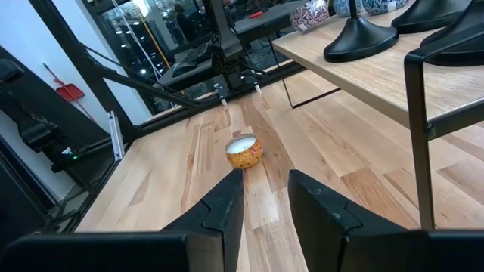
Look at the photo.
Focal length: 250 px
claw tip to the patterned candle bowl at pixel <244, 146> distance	289 mm.
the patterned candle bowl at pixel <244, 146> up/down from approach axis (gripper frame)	Down by 99 mm.
